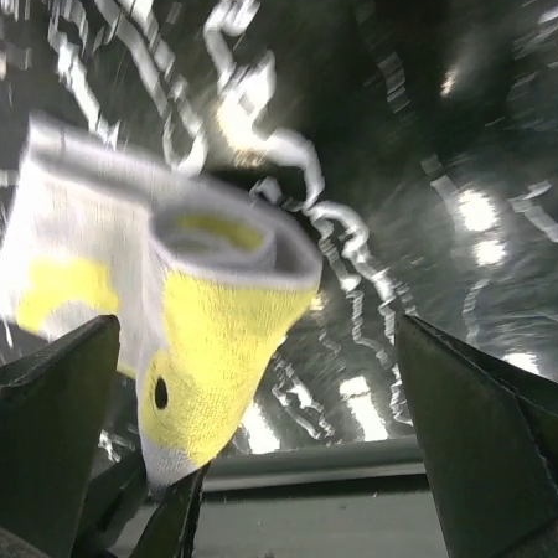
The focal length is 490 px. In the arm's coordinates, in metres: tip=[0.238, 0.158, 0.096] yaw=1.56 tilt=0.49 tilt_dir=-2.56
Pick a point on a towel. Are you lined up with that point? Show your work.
Towel: at (205, 272)
Where the gripper would land: (312, 226)
Gap right in the picture: about -0.027 m
Gap up in the picture: about 0.003 m
Picture right, in the arm's axes = (cos(yaw), sin(yaw)) = (cos(1.56), sin(1.56)) = (0.011, 1.000)
Picture up, in the arm's axes = (-sin(yaw), cos(yaw)) = (-1.000, 0.011)
Move = gap right * picture right + gap up * picture up = -0.027 * (0.011, 1.000) + 0.003 * (-1.000, 0.011) = (-0.003, -0.027) m
Target = tip + move = (0.238, 0.158) + (-0.003, -0.027) = (0.235, 0.131) m
Length of the move = sqrt((-0.003)^2 + (-0.027)^2) = 0.027 m
Lined up (within 0.02 m)? 0.027 >= 0.02, so no
